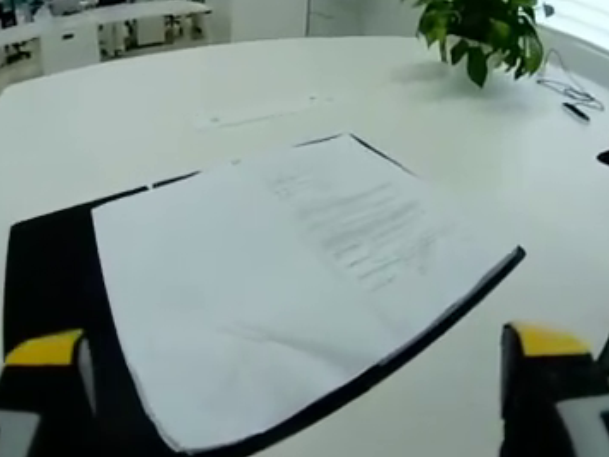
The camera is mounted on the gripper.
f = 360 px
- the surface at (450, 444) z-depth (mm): 199
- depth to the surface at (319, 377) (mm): 234
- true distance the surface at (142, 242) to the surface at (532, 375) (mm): 332
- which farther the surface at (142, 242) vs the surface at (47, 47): surface at (47, 47)
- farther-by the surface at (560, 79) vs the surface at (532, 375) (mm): 1049
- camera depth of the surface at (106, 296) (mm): 273
